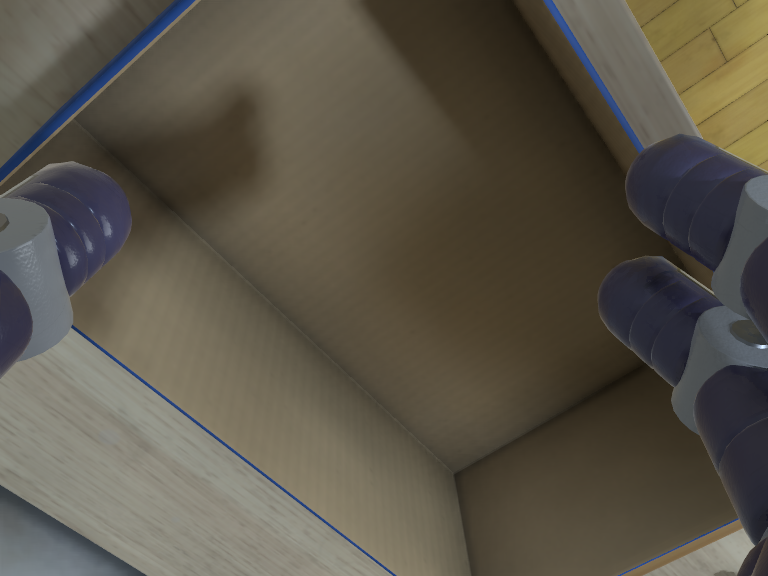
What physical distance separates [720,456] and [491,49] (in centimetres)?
25.4

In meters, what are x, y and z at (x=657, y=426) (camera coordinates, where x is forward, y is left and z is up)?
(0.388, -0.146, -0.074)

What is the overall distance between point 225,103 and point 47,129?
0.394 feet

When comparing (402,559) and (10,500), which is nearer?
(402,559)

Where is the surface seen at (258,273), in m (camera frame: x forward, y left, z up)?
(0.377, 0.065, 0.008)

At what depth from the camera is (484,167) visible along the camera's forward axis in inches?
13.81

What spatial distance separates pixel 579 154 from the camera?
1.147 feet

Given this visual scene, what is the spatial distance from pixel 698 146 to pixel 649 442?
12.02 inches

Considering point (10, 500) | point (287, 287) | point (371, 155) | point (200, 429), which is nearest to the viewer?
point (371, 155)

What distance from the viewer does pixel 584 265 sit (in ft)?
1.26

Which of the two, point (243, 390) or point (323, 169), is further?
point (323, 169)

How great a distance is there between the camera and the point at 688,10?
1.10 meters

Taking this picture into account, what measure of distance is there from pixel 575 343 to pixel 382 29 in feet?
0.67

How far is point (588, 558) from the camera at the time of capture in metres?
0.36

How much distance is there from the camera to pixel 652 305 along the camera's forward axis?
0.12 m

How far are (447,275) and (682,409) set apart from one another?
10.56 inches

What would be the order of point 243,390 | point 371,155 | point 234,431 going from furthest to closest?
point 371,155 > point 243,390 > point 234,431

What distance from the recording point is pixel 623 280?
0.13 m

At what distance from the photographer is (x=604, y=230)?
0.37m

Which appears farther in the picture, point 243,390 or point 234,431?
point 243,390

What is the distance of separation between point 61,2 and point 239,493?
30.4 cm

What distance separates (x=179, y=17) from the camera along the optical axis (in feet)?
0.66

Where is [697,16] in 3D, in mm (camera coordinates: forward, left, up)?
(1104, -477, 413)
